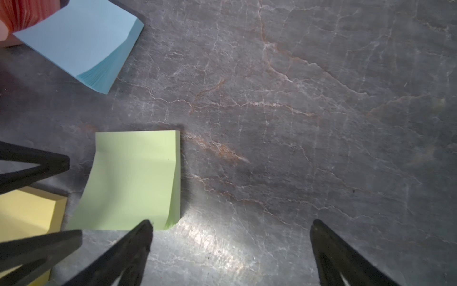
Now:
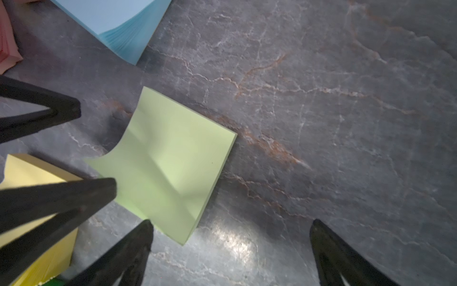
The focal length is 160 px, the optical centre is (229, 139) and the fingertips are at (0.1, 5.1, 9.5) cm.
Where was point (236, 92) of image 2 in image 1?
[190, 110]
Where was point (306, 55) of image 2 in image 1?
[238, 79]
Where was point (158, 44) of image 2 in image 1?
[125, 76]
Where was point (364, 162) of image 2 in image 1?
[285, 153]
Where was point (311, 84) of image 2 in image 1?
[244, 99]
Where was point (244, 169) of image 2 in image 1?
[200, 169]
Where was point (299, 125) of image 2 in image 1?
[238, 130]
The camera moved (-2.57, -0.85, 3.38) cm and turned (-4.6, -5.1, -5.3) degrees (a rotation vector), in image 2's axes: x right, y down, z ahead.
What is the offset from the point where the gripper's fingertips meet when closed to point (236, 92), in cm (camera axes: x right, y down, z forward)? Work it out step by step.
In image 1: (190, 110)
Lens distortion: small
Corrected for the turn = (190, 110) rotated by (4.6, 5.1, 5.3) degrees = (208, 94)
Disparity in x = 208 - 236 = -28 px
Pixels from centre = 208 - 229 = -21 px
Depth = (focal length * move right - pixels from centre * move ahead) / disparity = (160 * (-2.57) - (-21) * 3.38) / (-28) = (-411.2 - (-70.98)) / (-28) = -340.22 / (-28) = 12.2 cm
Right of the camera ≈ 0.5 cm
Down from the camera ≈ -3.3 cm
Offset = (right, down, depth) - fingertips = (0.5, -3.3, 12.2) - (0.1, 5.1, 9.5) = (0.4, -8.4, 2.7) cm
If I closed now, would that point be between the fingertips? no
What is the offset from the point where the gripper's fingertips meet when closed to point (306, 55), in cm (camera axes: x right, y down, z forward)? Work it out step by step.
In image 1: (238, 79)
Lens distortion: small
Corrected for the turn = (238, 79) rotated by (4.6, 5.1, 5.3) degrees = (259, 65)
Disparity in x = 259 - 306 = -47 px
Pixels from centre = 259 - 229 = 30 px
Depth = (focal length * move right - pixels from centre * move ahead) / disparity = (160 * (-2.57) - 30 * 3.38) / (-47) = (-411.2 - 101.4) / (-47) = -512.6 / (-47) = 10.9 cm
Right of the camera ≈ 5.2 cm
Down from the camera ≈ -5.3 cm
Offset = (right, down, depth) - fingertips = (5.2, -5.3, 10.9) - (0.1, 5.1, 9.5) = (5.1, -10.4, 1.4) cm
If I closed now, would that point be between the fingertips? no
